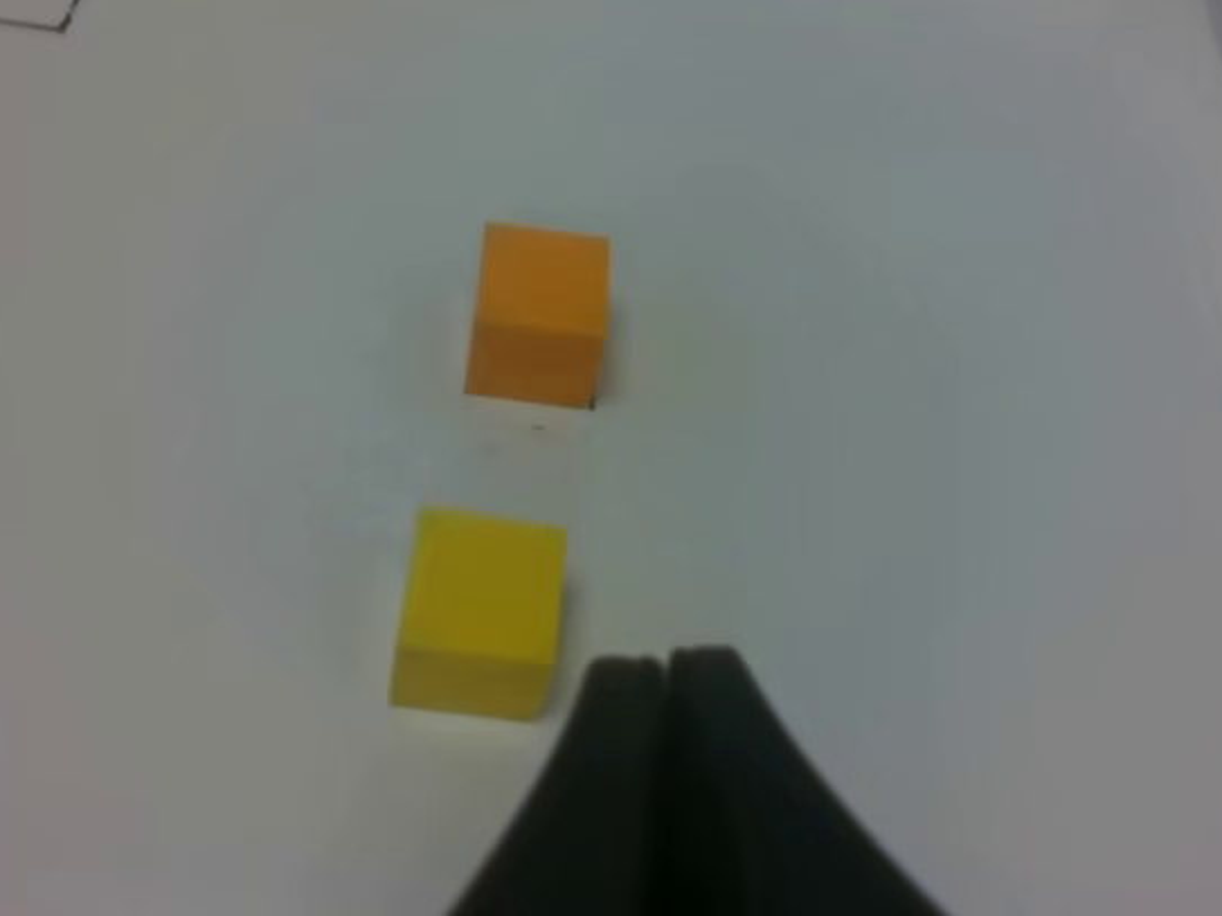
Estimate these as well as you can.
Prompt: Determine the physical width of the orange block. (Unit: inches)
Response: 1.6 inches

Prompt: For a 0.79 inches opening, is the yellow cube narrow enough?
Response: no

